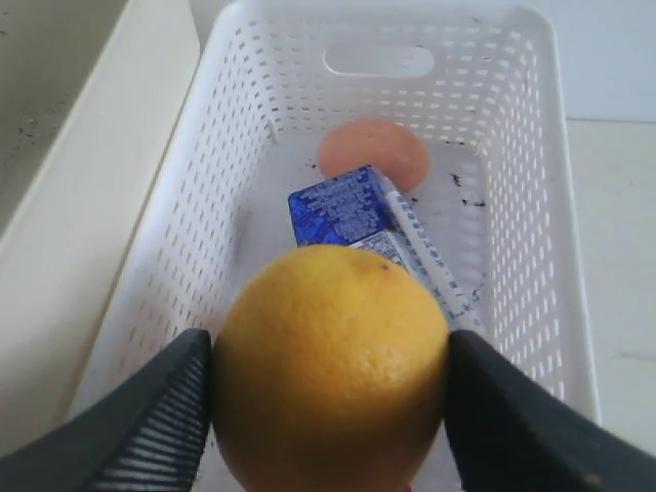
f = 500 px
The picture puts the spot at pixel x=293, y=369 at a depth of 94 mm.
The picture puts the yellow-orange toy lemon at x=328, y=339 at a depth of 94 mm.
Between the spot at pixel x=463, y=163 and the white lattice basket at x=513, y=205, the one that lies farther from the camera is the spot at pixel x=463, y=163.
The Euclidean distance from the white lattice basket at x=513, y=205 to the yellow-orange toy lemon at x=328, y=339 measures 154 mm.
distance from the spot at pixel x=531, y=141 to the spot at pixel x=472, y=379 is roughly 133 mm
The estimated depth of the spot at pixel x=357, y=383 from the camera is 93 mm.
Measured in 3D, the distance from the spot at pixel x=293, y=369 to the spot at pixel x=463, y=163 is 211 mm.
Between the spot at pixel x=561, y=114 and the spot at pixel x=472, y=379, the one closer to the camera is the spot at pixel x=472, y=379.
